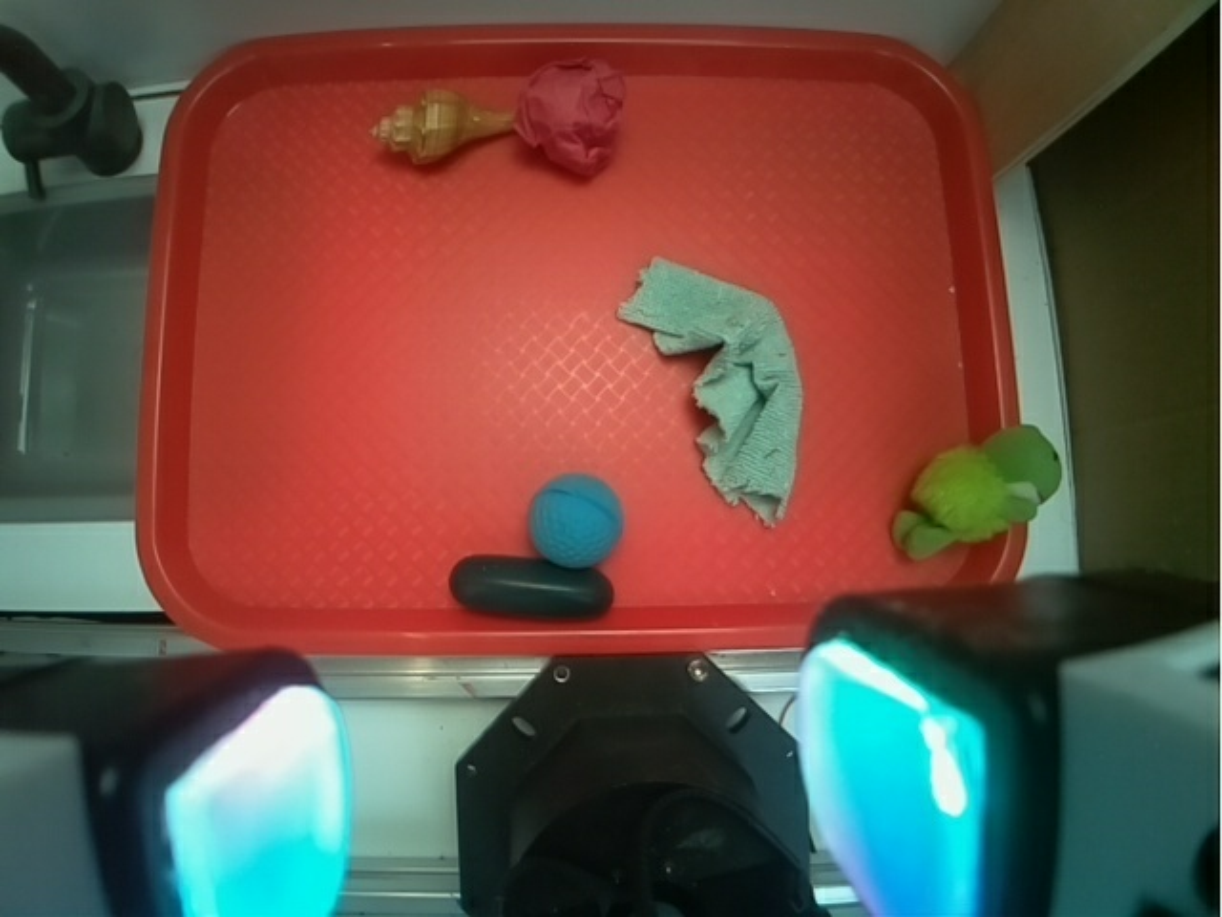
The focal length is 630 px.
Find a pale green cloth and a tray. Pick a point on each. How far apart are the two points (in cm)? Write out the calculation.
Pale green cloth: pixel (737, 390), depth ~ 28.2 cm
Tray: pixel (361, 383), depth ~ 29.5 cm
Difference in the image plane ~ 17.3 cm
Depth difference = 29.5 - 28.2 = 1.3 cm
Total distance = sqrt(difference in the image plane**2 + depth difference**2) = sqrt(17.3**2 + 1.3**2) = 17.3 cm
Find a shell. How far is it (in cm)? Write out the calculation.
Location: (434, 128)
Edges: (430, 93), (453, 151)
Size in the image = sqrt((453 - 430)**2 + (151 - 93)**2) = 62 px
Real size ~ 2.7 cm
Depth = focal length * real size / size in the image = 630 * 2.7 / 62 = 27.4 cm
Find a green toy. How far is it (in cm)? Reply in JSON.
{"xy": [978, 490], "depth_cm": 26.8}
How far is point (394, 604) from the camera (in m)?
0.29
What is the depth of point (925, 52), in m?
0.31
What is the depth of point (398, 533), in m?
0.29
